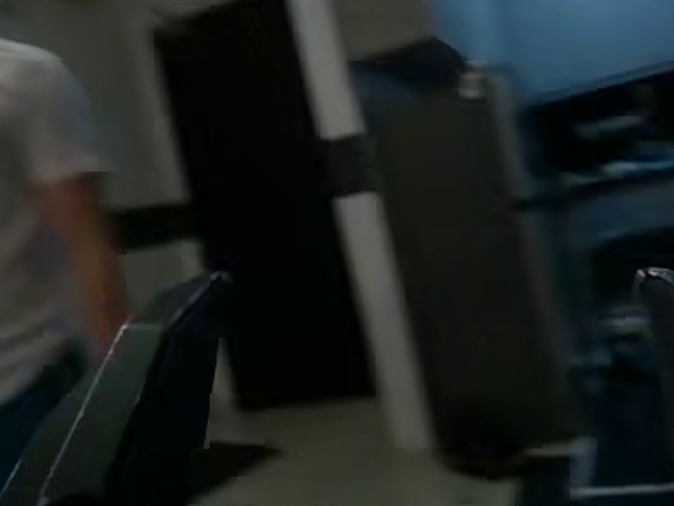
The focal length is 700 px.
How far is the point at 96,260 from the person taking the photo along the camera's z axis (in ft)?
3.58

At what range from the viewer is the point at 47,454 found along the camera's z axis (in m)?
0.07

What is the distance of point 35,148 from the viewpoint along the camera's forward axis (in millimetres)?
1084

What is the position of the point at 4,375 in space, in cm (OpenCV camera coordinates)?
(-49.8, 18.0, 110.4)

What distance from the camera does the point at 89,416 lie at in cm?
7.8

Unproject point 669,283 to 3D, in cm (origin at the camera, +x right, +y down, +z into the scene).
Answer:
(4.9, 0.4, 10.1)

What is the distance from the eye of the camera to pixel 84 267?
1.09 meters

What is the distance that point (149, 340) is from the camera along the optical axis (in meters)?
0.09

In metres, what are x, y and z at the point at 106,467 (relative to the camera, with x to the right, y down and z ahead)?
(-0.022, 0.021, 0.072)

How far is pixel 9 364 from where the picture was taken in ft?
3.63

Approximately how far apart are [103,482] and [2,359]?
1.15 m

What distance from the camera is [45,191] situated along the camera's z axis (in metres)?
1.09

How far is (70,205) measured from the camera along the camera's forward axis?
108.7cm

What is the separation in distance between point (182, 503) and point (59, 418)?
0.02m
